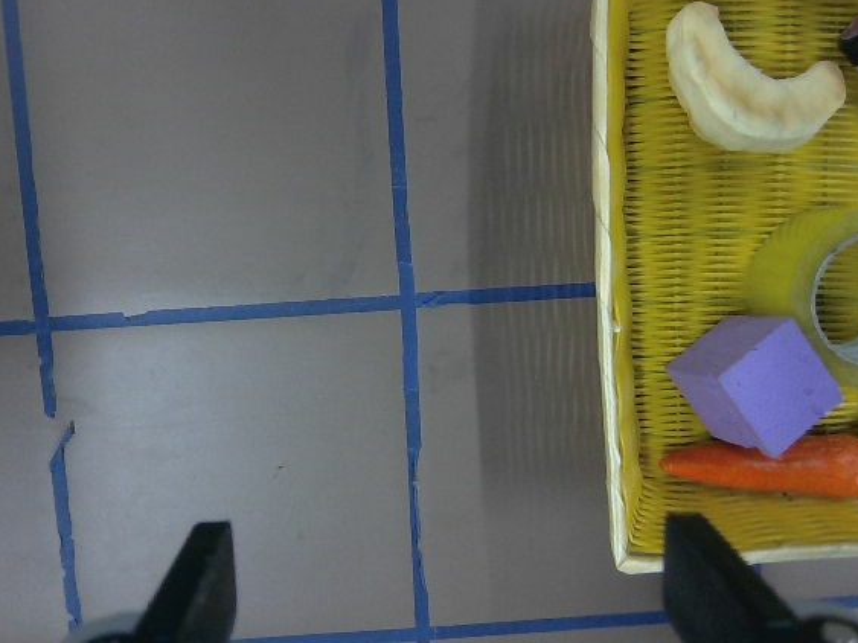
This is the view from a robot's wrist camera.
**Suppose the picture were reflected as in a mirror. Where would the gripper sit relative to the tape at (787,270), left or right? Return JSON.**
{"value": "right"}

**Of the left or right border of the picture, which does the basket at (685,207) sit away from? Return JSON.**
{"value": "left"}

